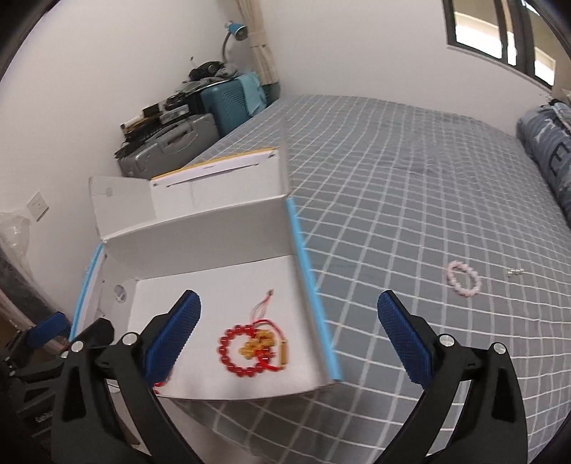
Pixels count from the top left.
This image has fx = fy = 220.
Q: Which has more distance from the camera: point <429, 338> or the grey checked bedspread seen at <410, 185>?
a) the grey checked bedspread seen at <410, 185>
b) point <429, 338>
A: a
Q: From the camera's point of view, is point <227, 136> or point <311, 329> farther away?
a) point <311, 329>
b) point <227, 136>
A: b
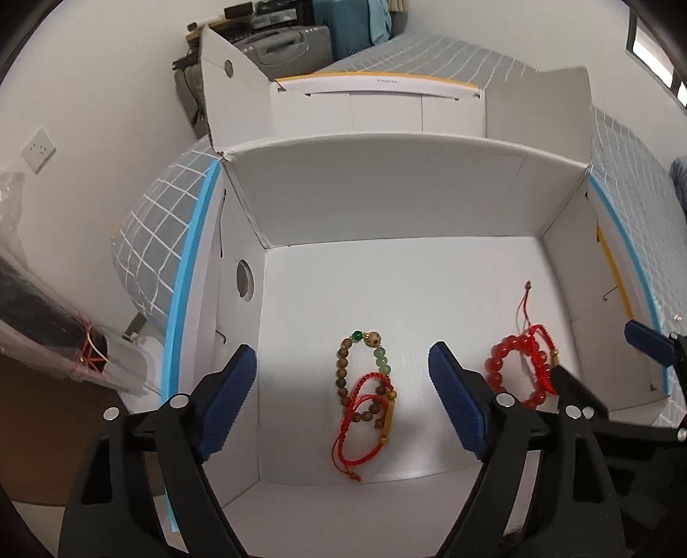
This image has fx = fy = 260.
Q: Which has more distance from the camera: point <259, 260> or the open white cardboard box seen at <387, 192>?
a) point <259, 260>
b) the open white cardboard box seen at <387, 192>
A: a
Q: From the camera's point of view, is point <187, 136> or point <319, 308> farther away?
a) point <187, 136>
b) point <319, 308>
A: a
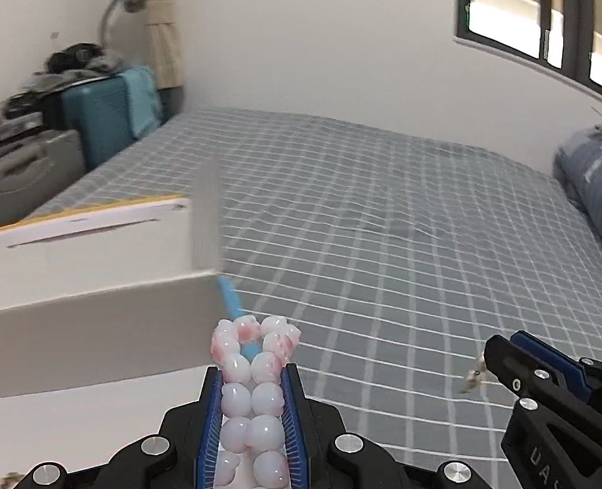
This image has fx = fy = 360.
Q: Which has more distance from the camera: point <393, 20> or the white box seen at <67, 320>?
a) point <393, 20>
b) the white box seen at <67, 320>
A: a
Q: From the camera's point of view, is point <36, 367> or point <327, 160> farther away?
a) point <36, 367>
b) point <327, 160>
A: b
